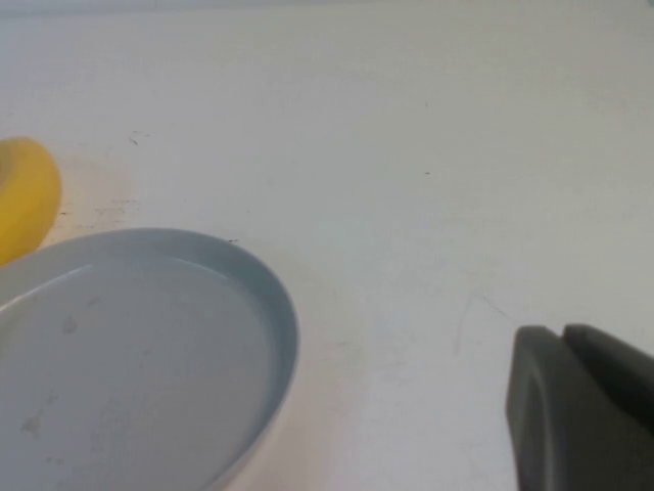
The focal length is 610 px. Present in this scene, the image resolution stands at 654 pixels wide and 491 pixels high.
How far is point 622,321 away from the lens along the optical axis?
31.2 centimetres

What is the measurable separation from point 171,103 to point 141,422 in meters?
0.29

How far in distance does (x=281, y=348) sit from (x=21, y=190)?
179 mm

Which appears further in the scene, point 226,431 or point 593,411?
point 226,431

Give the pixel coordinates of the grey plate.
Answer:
[133,347]

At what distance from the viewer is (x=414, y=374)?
0.928 feet

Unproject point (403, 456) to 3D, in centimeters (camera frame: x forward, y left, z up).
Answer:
(25.1, -3.4, -8.3)

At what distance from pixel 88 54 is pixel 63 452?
0.41 meters

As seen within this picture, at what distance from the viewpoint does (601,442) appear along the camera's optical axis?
0.08 m

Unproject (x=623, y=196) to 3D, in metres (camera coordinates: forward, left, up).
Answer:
(0.397, -0.196, 0.036)

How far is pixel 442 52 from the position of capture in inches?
22.52

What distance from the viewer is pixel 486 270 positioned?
1.114ft

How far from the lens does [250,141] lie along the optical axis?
441 millimetres

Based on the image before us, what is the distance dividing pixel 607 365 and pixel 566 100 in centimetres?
45.3

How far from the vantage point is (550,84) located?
52.4cm

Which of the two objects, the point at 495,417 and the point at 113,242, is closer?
the point at 495,417

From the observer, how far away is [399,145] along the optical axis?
1.445 ft

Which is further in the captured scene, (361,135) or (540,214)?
(361,135)
